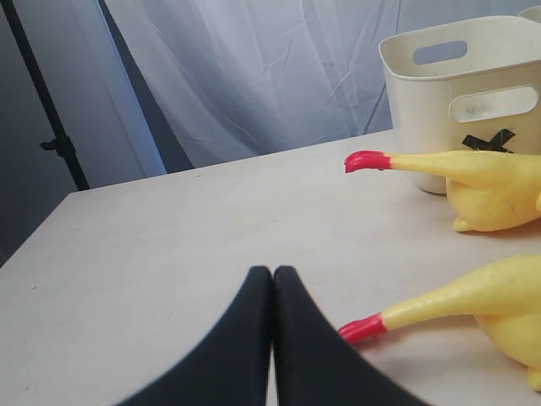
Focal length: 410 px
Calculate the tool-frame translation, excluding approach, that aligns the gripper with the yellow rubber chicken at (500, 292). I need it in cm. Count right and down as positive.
(13.8, 7.8)

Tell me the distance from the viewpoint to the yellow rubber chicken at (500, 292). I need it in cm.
25.4

